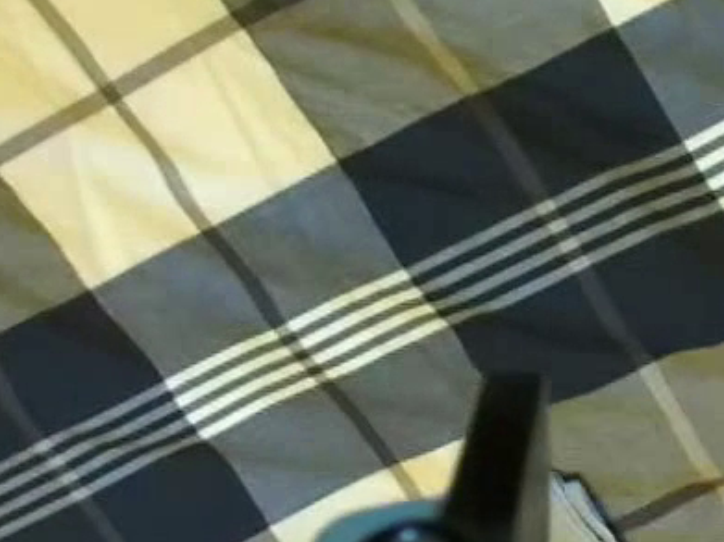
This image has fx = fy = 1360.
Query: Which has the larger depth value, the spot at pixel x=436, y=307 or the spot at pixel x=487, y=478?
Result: spot at pixel x=436, y=307
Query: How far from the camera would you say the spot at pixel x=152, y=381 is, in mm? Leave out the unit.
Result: 758
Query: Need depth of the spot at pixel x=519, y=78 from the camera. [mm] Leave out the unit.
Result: 623
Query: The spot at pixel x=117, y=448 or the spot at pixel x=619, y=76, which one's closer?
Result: spot at pixel x=619, y=76
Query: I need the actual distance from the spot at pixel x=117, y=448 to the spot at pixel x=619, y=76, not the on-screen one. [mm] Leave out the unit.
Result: 347
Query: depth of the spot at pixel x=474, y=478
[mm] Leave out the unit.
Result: 131
